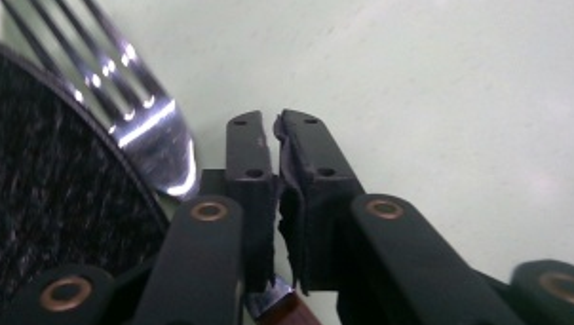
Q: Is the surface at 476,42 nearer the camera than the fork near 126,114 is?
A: No
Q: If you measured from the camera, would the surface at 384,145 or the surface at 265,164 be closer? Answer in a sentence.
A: The surface at 265,164 sits closer.
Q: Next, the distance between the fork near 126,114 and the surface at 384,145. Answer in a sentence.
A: My estimate is 7.9cm.
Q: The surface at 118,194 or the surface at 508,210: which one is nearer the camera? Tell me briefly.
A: Closer: the surface at 118,194
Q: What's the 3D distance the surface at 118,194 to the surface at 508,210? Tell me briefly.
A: ~11.7cm
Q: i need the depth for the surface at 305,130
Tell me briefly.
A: Around 9.9cm.
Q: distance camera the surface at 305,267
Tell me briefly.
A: 8.4cm or so.
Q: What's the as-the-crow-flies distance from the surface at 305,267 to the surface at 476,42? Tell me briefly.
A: approx 10.5cm
